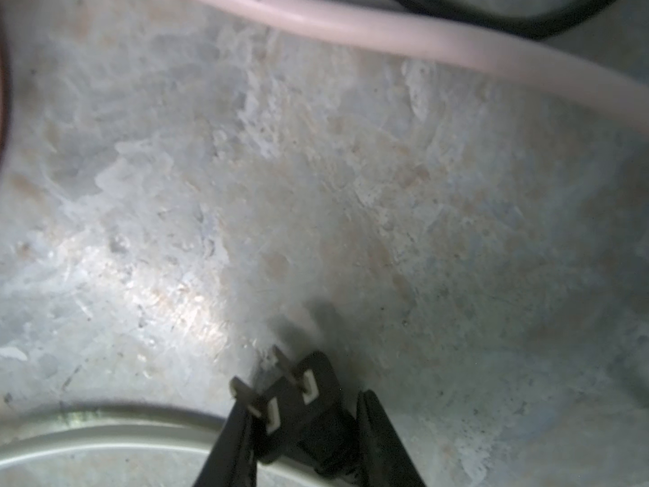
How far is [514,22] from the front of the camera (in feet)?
0.251

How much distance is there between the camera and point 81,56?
0.069 m

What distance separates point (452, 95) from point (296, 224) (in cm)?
5.1

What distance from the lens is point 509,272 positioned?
96mm

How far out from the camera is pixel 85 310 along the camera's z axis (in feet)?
0.283

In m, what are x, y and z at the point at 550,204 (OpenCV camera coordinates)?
(0.064, -0.011, 0.091)

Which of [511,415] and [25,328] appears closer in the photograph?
[25,328]

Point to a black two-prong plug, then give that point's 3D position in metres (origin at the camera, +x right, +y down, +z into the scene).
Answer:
(314, 420), at (-0.003, 0.042, 0.079)

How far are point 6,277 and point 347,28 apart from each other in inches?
4.47

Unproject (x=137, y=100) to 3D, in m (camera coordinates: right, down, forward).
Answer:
(-0.048, -0.034, 0.073)

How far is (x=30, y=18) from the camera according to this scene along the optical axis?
0.066 meters

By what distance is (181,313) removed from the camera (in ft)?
0.294

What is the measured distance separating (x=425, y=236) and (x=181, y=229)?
0.070m

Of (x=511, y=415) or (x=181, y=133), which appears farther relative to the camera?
(x=511, y=415)

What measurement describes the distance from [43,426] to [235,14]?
0.131 metres

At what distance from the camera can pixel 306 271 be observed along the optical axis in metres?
0.090

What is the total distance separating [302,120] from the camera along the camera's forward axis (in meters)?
0.079
